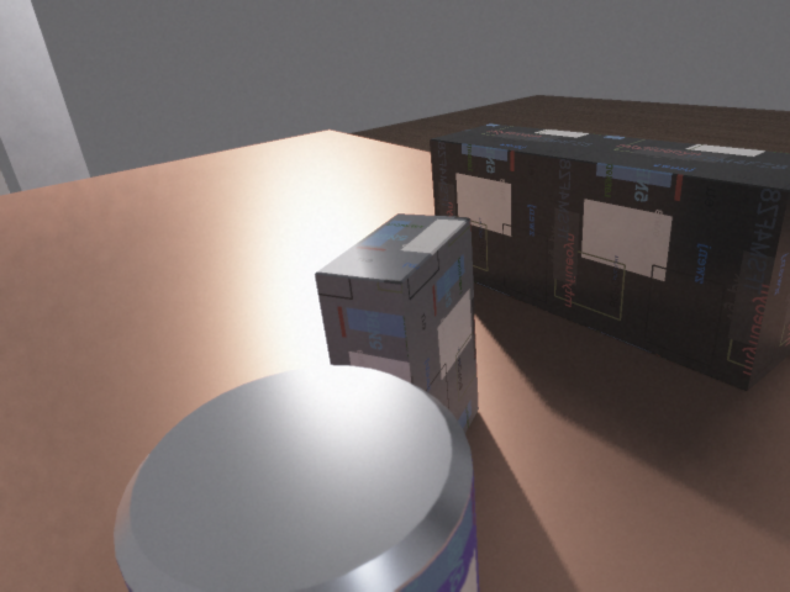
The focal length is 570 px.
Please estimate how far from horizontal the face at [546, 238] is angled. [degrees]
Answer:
90°.
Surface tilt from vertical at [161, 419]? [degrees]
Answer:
90°.
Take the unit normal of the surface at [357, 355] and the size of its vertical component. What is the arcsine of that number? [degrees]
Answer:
0°.
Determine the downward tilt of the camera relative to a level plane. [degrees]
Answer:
26°.
